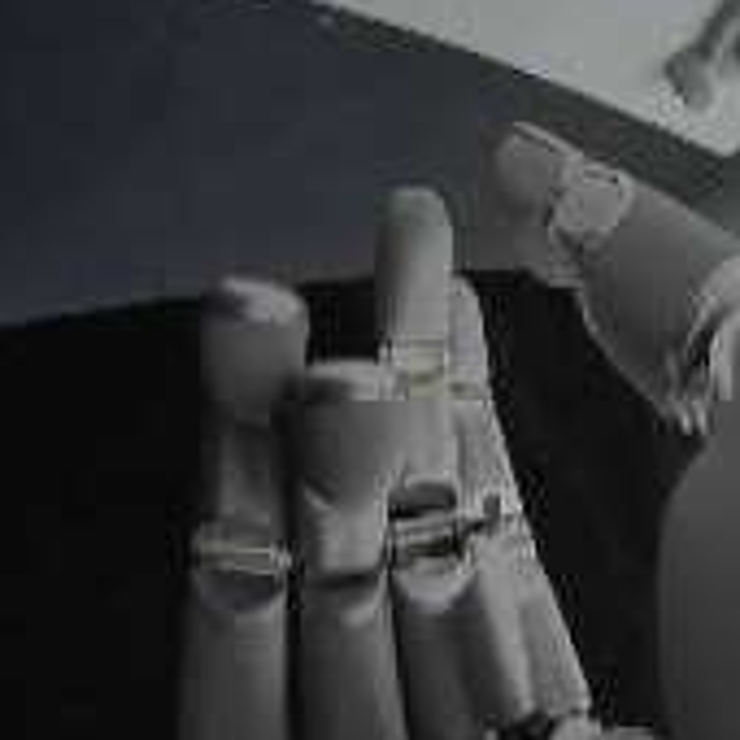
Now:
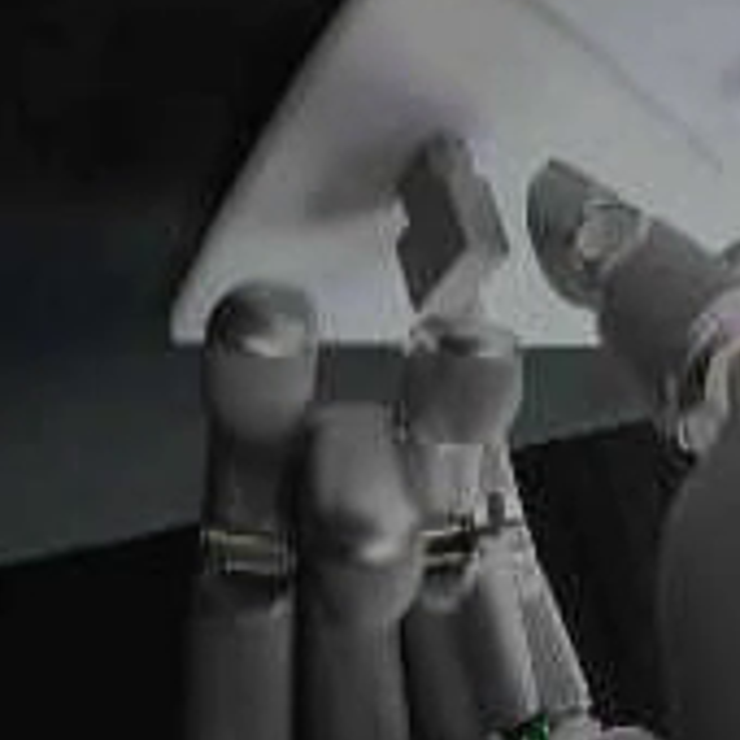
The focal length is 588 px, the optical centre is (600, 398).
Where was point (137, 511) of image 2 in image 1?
[113, 275]
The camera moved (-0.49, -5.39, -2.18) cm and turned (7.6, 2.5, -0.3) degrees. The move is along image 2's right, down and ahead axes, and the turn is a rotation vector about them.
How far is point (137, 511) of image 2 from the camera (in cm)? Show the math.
In image 1: (113, 275)
Lens distortion: too large to triangulate
Depth ≈ 19.9 cm
